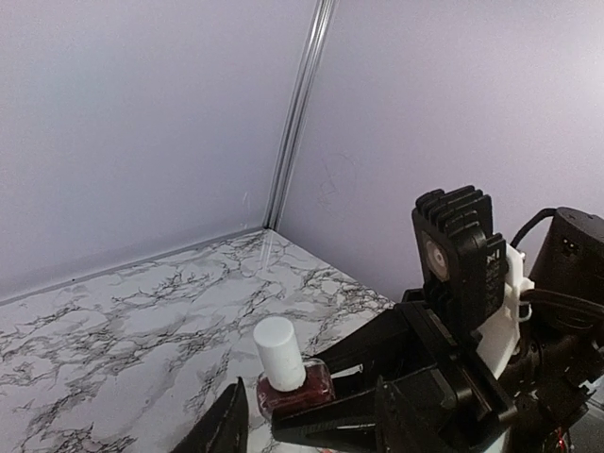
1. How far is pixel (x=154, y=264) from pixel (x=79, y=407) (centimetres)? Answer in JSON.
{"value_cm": 33.8}
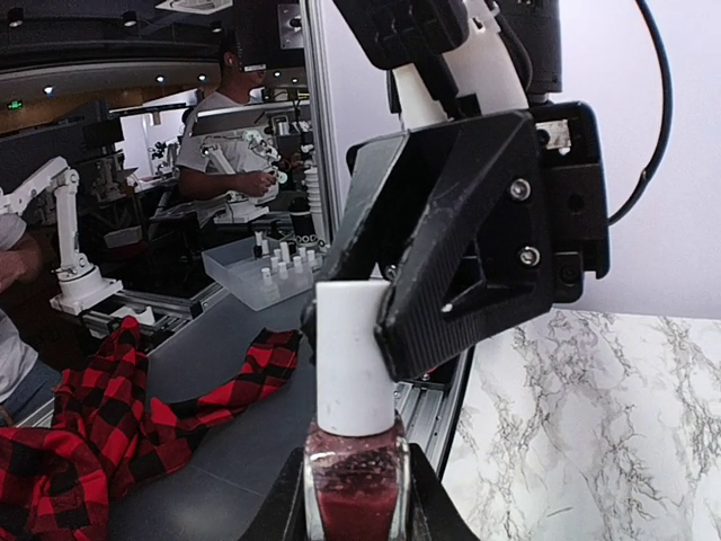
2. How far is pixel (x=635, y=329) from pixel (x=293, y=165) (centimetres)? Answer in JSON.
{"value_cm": 110.4}
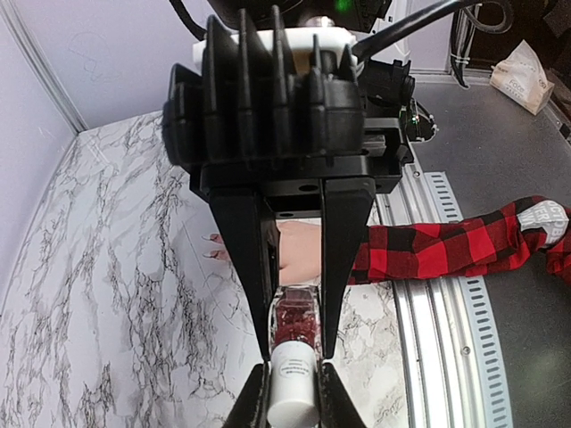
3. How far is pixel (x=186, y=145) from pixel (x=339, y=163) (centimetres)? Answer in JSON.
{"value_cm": 7.6}
